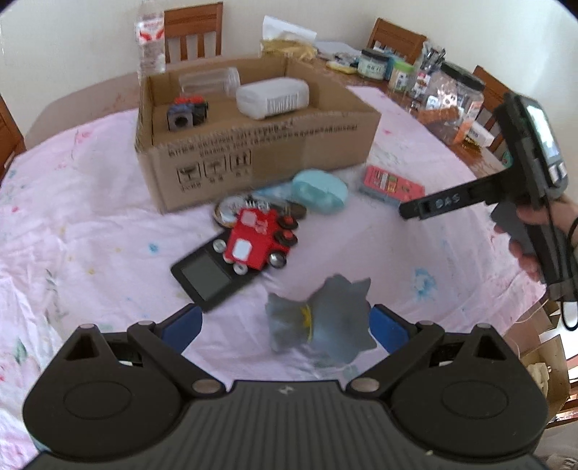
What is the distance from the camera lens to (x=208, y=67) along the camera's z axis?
34.3 cm

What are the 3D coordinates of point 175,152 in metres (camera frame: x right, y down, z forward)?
(-0.089, -0.073, 0.194)

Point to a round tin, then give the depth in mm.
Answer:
[229, 211], 241 mm

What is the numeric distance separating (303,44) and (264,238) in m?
0.56

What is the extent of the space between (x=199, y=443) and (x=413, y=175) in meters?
0.37

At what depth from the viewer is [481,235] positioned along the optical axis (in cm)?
27.7

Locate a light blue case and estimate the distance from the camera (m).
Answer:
(319, 191), 0.254 m

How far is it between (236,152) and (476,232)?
0.975 feet

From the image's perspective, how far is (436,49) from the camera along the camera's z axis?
1.398 feet

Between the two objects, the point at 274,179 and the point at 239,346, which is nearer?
the point at 239,346

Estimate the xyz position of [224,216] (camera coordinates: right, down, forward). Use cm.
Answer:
(-5.6, -2.5, 23.9)

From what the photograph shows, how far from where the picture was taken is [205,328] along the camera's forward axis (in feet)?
0.61

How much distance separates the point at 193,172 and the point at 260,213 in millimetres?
72

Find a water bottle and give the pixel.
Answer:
(150, 36)

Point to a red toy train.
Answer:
(258, 244)

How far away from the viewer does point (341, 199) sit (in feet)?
0.83

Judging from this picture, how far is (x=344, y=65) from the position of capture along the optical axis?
1.916 ft

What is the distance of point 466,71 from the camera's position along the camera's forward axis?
1.120 ft

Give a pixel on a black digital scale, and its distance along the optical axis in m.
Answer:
(209,275), 0.205 m

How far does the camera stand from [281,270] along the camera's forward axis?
22.2 centimetres

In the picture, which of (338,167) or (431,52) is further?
(431,52)
